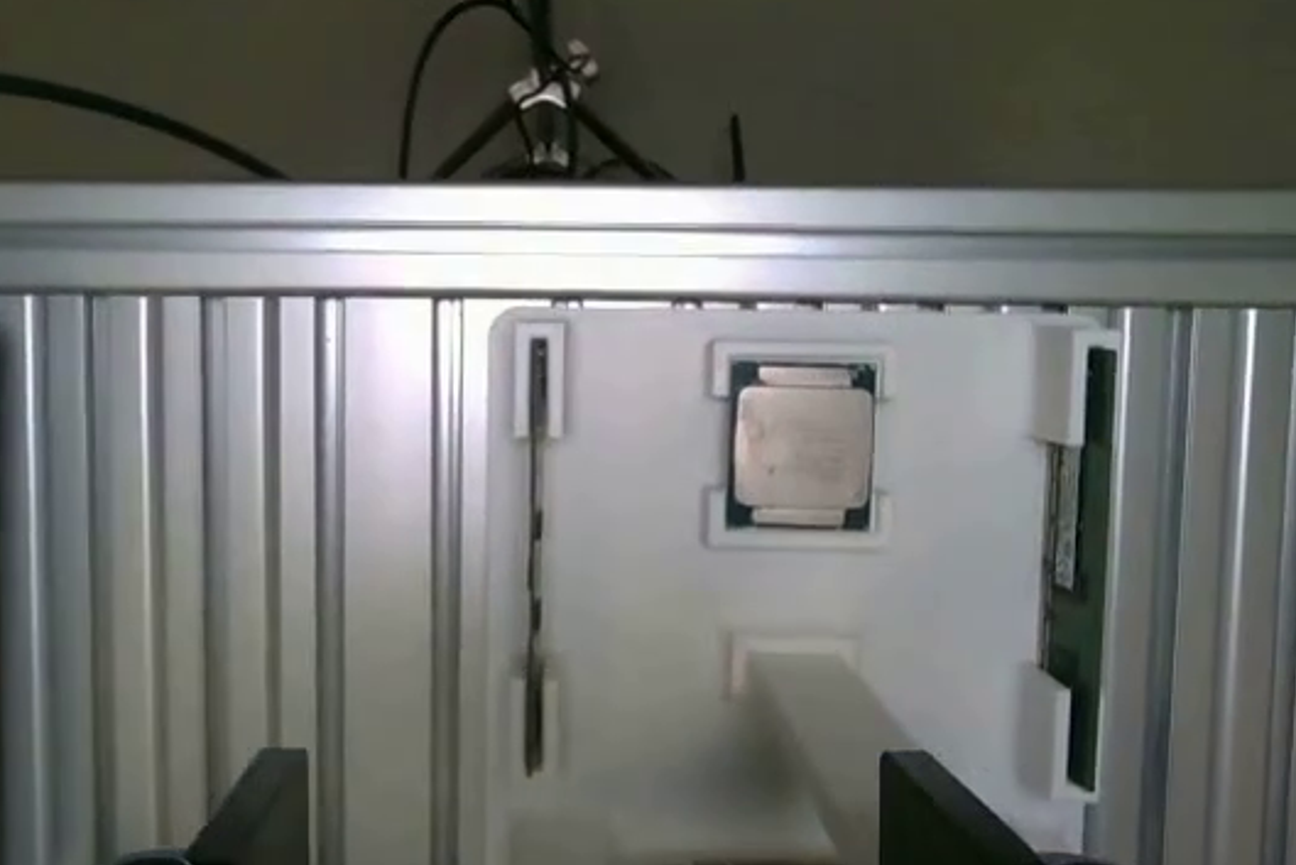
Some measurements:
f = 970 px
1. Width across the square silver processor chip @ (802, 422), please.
1.7 inches.
